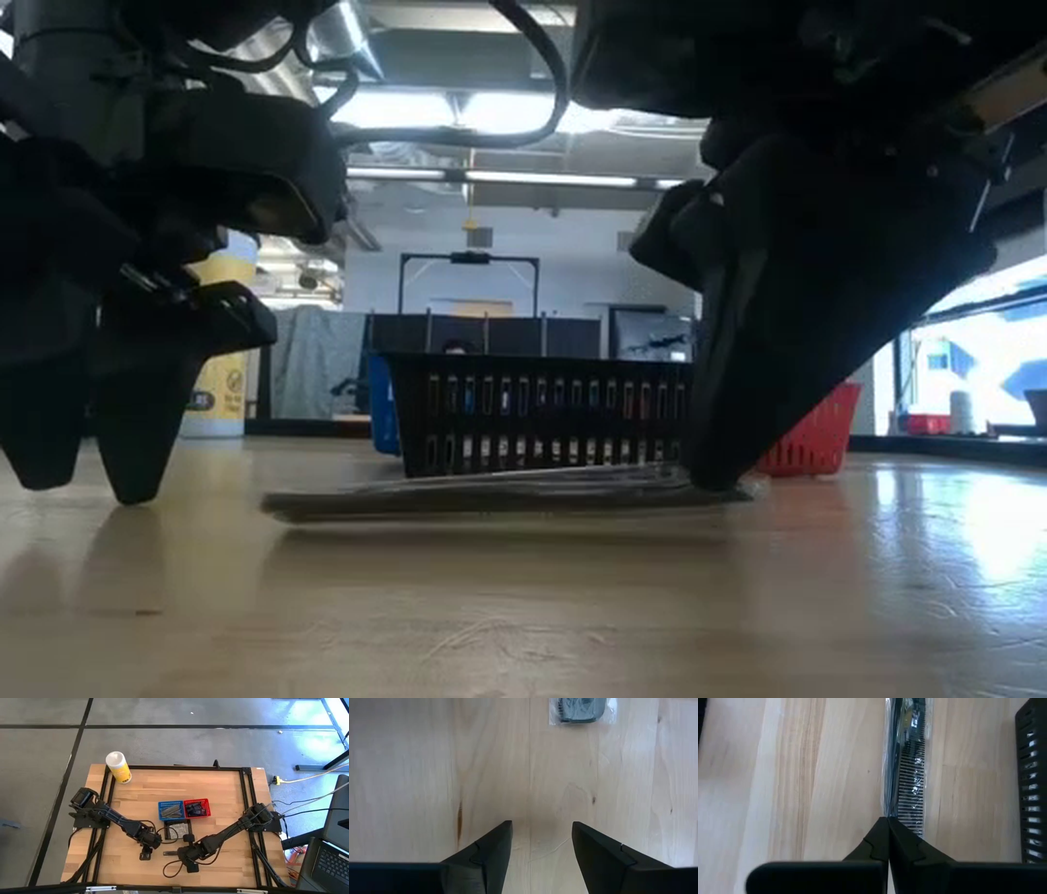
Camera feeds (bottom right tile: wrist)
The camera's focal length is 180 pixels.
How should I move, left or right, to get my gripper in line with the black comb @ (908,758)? Right
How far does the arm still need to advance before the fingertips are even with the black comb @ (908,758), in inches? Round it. 1in
